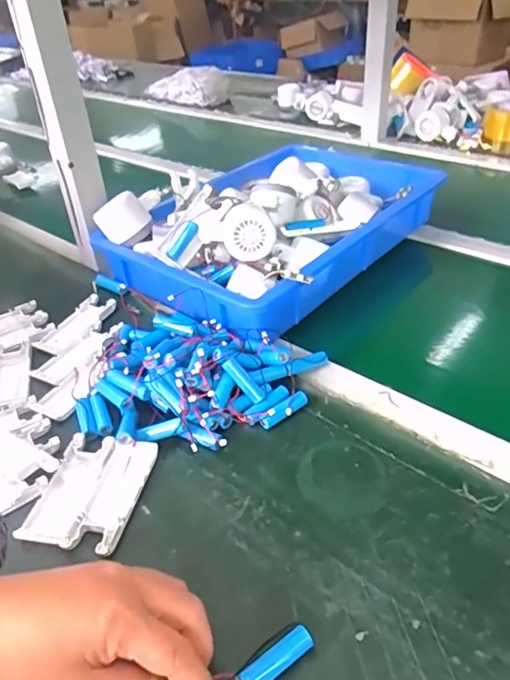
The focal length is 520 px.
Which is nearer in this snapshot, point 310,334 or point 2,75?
point 310,334

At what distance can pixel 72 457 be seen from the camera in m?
0.461

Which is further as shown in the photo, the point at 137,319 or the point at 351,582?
the point at 137,319

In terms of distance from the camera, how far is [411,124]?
1.093 meters

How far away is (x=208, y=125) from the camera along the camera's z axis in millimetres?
1462

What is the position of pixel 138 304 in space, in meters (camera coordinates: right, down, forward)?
(-0.145, -0.045, 0.649)

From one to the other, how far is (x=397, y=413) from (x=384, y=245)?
28.4cm

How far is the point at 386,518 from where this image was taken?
40.2cm

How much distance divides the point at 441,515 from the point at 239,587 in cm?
16.3

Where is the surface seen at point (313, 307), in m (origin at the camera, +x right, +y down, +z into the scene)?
(0.069, -0.038, 0.612)

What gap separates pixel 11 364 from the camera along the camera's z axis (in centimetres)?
56.9

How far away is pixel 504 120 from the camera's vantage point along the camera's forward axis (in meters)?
1.062

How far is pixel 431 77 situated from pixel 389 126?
6.52 inches

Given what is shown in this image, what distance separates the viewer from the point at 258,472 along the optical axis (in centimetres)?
44.4

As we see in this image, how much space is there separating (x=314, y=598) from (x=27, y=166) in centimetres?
102.2

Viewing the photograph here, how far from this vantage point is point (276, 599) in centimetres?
35.9

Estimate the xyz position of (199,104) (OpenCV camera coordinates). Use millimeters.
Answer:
(-148, -626, 1389)

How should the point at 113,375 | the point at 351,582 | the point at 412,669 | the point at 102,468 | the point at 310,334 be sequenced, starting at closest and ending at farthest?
the point at 412,669 < the point at 351,582 < the point at 102,468 < the point at 113,375 < the point at 310,334

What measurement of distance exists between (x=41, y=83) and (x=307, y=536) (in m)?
0.539

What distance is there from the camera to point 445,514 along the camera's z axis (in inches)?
15.81

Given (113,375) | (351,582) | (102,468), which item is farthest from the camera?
(113,375)

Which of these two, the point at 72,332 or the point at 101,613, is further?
the point at 72,332

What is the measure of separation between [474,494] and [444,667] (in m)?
0.133
